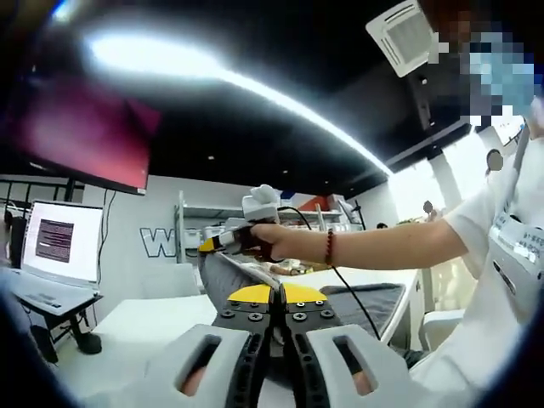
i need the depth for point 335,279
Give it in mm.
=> 903 mm
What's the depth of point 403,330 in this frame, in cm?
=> 28.0 cm
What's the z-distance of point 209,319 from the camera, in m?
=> 0.494 m
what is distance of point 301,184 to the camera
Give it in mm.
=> 4343 mm
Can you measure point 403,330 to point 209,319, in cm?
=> 59.0 cm
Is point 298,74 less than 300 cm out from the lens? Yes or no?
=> yes
